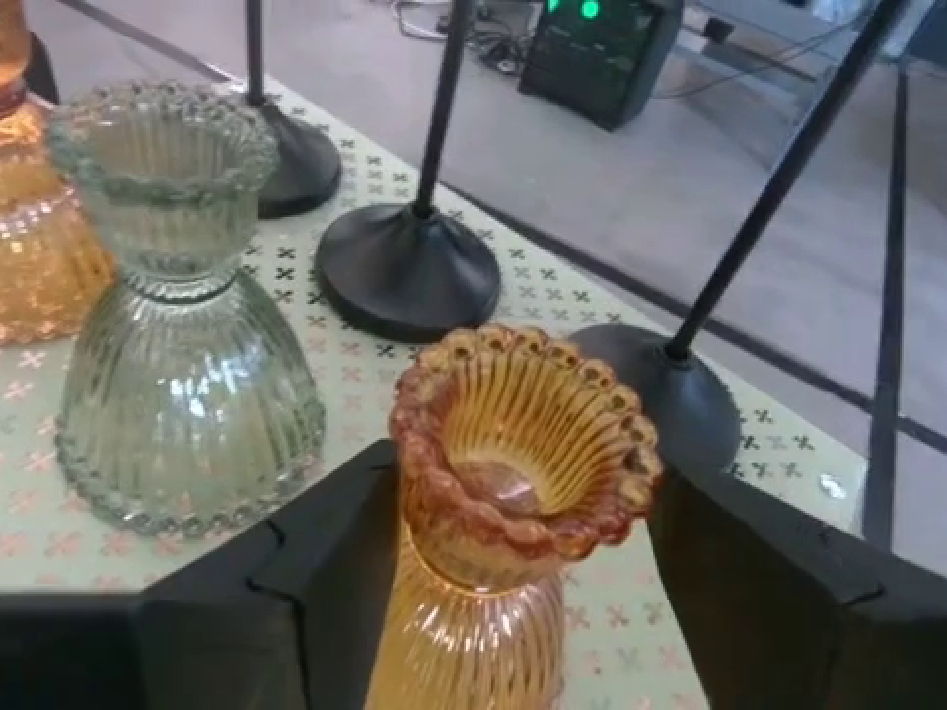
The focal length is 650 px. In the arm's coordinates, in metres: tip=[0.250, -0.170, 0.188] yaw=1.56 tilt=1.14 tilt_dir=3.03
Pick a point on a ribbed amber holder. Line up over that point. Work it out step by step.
Ribbed amber holder: at (523, 432)
Spot straight below the gripper: (516, 495)
Offset right in the image ≈ 0.000 m
Offset up in the image ≈ 0.009 m
Image right, in the arm's axes = (cos(yaw), sin(yaw)) = (cos(1.56), sin(1.56)) = (0.011, 1.000)
Image up, in the arm's axes = (-sin(yaw), cos(yaw)) = (-1.000, 0.011)
Move = offset right × image right + offset up × image up = 0.000 × (0.011, 1.000) + 0.009 × (-1.000, 0.011) = (-0.009, 0.000) m
New position = tip + move = (0.250, -0.170) + (-0.009, 0.000) = (0.241, -0.170) m
Distance to move = √((-0.009)² + 0.000²) = 0.009 m
Lined up before moving (within 0.02 m)? 0.009 < 0.02, so yes
